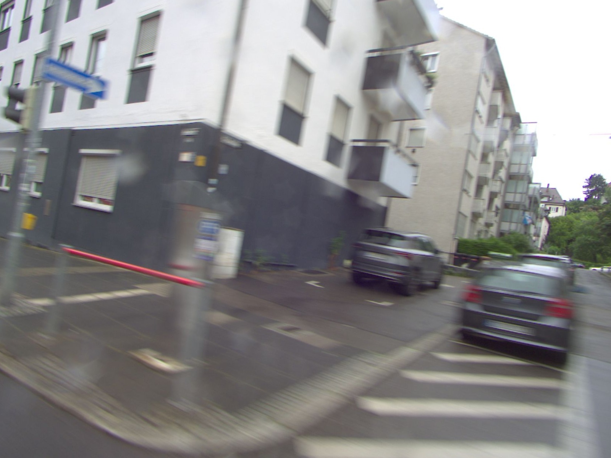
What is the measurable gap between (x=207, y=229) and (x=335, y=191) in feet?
29.0

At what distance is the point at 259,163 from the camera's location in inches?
364

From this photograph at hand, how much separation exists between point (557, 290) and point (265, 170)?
6.48 m

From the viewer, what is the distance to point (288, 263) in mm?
10745

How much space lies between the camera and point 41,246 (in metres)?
11.5

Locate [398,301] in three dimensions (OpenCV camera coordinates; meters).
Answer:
(2.25, 1.69, 9.08)

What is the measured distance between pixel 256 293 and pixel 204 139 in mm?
3261

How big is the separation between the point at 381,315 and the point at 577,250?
279 feet

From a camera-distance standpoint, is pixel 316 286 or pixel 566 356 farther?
pixel 316 286

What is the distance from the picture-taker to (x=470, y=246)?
2566 cm

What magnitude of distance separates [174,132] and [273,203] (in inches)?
114

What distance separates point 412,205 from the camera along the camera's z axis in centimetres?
2698

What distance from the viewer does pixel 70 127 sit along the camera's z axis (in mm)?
11375

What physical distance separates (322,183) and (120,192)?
5670mm

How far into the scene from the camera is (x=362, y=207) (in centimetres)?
1406

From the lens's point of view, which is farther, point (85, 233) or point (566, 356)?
point (85, 233)

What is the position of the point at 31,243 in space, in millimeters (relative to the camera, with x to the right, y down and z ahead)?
(-8767, 445, 12002)

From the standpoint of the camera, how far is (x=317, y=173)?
11340mm

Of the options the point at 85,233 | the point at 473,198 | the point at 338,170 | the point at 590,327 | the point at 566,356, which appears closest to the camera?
the point at 566,356

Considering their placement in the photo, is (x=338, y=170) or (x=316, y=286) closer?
(x=316, y=286)

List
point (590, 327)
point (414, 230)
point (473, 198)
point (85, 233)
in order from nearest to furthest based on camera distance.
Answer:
point (590, 327), point (85, 233), point (414, 230), point (473, 198)

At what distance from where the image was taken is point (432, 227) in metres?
26.0

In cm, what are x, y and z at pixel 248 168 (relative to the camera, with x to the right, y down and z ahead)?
(-135, -136, 893)
